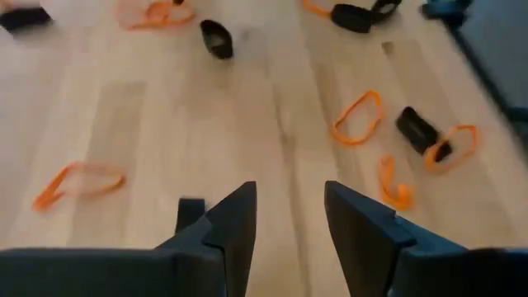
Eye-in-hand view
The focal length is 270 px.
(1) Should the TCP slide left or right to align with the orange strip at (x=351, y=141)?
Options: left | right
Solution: right
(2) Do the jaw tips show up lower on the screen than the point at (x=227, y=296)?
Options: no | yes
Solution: no
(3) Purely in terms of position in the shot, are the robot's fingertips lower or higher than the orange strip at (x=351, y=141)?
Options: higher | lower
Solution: lower
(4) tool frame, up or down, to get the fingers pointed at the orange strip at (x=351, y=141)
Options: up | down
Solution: down
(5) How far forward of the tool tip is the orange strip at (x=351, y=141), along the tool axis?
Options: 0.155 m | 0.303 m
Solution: 0.155 m
